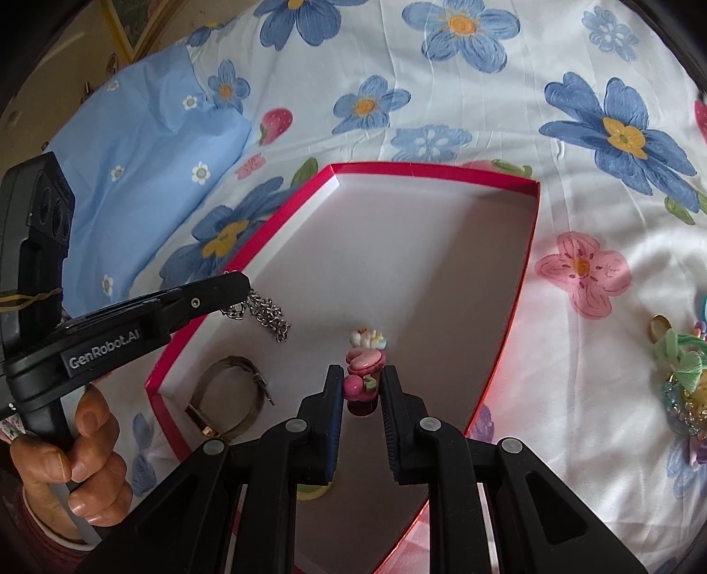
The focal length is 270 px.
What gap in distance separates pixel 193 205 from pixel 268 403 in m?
0.526

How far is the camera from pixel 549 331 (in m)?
0.134

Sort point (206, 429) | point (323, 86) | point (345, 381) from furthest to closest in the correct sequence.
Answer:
point (323, 86) → point (206, 429) → point (345, 381)

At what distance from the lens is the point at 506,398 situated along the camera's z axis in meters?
0.118

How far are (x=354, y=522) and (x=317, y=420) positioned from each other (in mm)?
73

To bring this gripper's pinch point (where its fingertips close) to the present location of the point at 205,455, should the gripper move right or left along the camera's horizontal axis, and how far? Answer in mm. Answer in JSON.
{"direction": "left", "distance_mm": 44}

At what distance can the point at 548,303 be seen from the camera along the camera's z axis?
0.145 m

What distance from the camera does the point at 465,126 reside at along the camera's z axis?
0.297 metres

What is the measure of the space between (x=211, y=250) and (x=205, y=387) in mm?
232

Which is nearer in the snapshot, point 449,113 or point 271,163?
point 449,113

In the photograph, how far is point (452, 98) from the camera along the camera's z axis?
0.315 m

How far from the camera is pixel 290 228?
0.830 feet

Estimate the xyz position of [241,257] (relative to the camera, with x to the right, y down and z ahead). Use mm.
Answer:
(-103, -40, 222)

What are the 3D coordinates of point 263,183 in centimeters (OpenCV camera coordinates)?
(-16.5, -20.6, 42.1)

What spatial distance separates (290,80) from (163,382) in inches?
22.31

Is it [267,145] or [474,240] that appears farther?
[267,145]

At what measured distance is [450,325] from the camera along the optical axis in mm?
150

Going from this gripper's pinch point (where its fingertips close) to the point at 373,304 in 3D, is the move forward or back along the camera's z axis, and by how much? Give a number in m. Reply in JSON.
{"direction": "forward", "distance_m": 0.048}

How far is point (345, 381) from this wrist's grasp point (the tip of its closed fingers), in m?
0.019

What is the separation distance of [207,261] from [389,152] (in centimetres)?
28.8

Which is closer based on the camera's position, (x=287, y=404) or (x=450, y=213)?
(x=287, y=404)

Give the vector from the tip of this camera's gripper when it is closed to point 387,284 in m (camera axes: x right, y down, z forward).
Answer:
(0.018, -0.049, 0.054)

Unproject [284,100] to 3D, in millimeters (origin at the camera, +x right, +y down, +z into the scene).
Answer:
(-158, -432, 447)

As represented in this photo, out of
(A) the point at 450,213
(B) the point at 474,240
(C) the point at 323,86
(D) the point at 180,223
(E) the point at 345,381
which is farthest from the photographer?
(D) the point at 180,223

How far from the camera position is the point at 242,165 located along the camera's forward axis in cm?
49.6

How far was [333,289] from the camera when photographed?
19.6 centimetres

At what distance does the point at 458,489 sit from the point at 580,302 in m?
0.159
